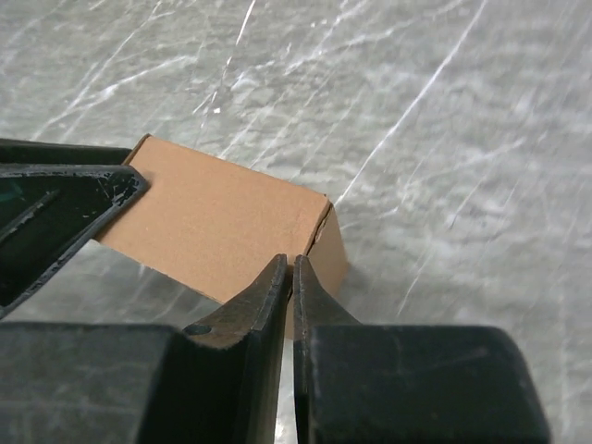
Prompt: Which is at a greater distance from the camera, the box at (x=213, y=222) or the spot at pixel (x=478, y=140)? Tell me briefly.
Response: Farther: the spot at pixel (x=478, y=140)

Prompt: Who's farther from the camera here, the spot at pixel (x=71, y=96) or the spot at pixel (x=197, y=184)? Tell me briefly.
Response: The spot at pixel (x=71, y=96) is more distant.

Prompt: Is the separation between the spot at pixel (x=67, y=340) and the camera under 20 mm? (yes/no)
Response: No

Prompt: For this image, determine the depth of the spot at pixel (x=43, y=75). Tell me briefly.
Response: Estimated at 378 mm.

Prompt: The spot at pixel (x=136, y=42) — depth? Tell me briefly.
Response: 371 mm from the camera.

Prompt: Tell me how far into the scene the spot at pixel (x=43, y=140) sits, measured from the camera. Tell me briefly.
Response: I'd say 344 mm.

